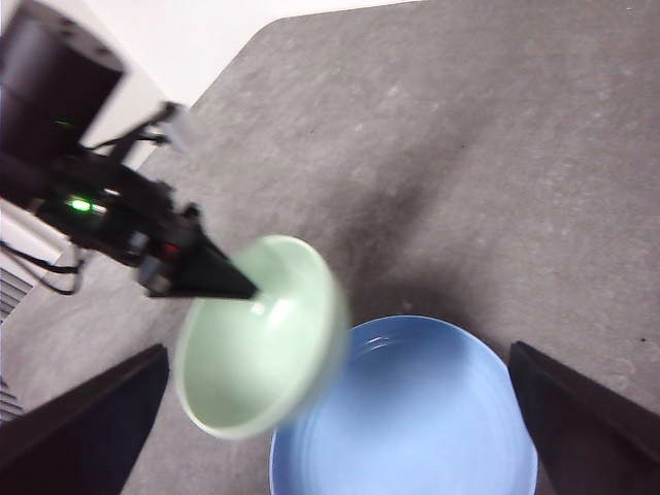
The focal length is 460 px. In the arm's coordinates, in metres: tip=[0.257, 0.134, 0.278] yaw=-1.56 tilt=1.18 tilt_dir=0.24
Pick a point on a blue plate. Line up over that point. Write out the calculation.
Blue plate: at (420, 418)
Spot straight below the gripper: below the image
Offset right in the image: about -0.055 m
Offset up in the image: about 0.086 m
Image right, in the arm's axes = (cos(yaw), sin(yaw)) = (cos(-1.56), sin(-1.56)) = (0.011, -1.000)
Image up, in the arm's axes = (-sin(yaw), cos(yaw)) = (1.000, 0.011)
Move = offset right * image right + offset up * image up = -0.055 * (0.011, -1.000) + 0.086 * (1.000, 0.011) = (0.085, 0.056) m
Target = tip + move = (0.257, 0.134) + (0.085, 0.056) = (0.342, 0.190) m
Length of the move = sqrt(0.085^2 + 0.056^2) = 0.102 m
Lined up before the move (within 0.02 m)? 0.102 >= 0.02, so no
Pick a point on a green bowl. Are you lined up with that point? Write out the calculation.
Green bowl: at (253, 358)
Spot straight below the gripper: below the image
Offset right in the image: about -0.156 m
Offset up in the image: about 0.118 m
Image right, in the arm's axes = (cos(yaw), sin(yaw)) = (cos(-1.56), sin(-1.56)) = (0.011, -1.000)
Image up, in the arm's axes = (-sin(yaw), cos(yaw)) = (1.000, 0.011)
Move = offset right * image right + offset up * image up = -0.156 * (0.011, -1.000) + 0.118 * (1.000, 0.011) = (0.116, 0.157) m
Target = tip + move = (0.257, 0.134) + (0.116, 0.157) = (0.373, 0.291) m
Length of the move = sqrt(0.116^2 + 0.157^2) = 0.195 m
Lined up (within 0.02 m)? 0.195 >= 0.02, so no
